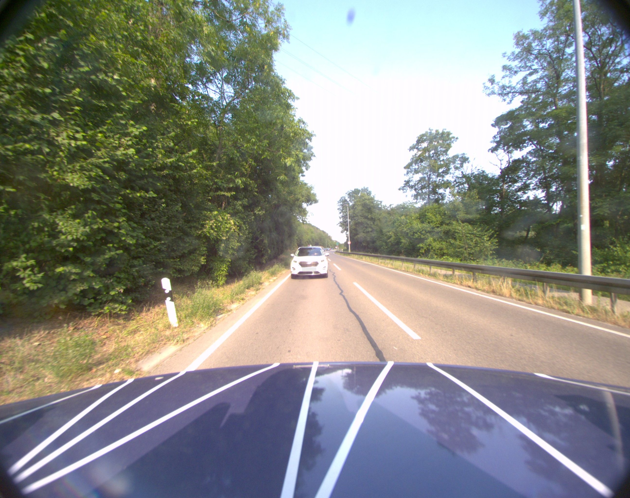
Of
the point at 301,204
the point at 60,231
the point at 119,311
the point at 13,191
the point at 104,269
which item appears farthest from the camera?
the point at 301,204

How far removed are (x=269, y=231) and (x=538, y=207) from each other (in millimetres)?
26491

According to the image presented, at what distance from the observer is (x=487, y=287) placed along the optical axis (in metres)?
7.22

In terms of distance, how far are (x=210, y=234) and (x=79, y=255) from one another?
11.1ft

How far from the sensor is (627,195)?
11006mm

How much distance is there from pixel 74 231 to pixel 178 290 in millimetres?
3924

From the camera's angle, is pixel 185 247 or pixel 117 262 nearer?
pixel 117 262

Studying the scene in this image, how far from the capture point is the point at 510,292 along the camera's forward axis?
261 inches

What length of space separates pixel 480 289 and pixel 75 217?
1050 centimetres

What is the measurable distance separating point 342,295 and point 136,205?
20.3 ft

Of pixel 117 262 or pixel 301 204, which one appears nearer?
pixel 117 262

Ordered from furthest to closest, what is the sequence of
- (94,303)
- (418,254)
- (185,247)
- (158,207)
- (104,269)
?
(418,254), (185,247), (158,207), (104,269), (94,303)

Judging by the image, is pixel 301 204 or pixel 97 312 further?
pixel 301 204

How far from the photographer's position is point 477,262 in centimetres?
1571

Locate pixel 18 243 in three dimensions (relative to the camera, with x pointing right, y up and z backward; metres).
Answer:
(-3.63, 0.10, -2.70)

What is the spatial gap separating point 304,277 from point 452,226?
48.4 ft

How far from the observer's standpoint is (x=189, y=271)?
691 centimetres

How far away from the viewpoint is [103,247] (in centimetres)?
392

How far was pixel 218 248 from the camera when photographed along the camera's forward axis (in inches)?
311

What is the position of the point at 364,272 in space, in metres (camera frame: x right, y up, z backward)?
(3.13, -1.37, -14.44)

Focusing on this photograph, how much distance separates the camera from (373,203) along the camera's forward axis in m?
44.6

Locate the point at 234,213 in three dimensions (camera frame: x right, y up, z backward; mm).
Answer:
(-3538, 1626, -9546)

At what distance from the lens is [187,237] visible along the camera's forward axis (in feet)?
21.7
